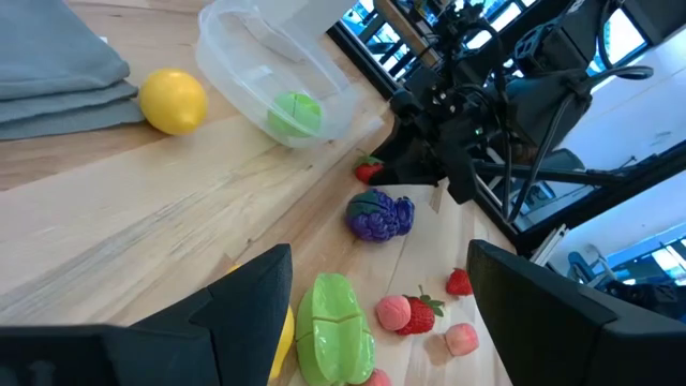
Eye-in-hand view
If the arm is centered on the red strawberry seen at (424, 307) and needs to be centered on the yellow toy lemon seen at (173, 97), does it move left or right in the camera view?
left
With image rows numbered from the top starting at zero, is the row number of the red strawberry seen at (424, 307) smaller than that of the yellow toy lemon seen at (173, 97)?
no
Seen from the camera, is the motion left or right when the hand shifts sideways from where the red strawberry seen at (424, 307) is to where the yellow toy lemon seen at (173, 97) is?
left
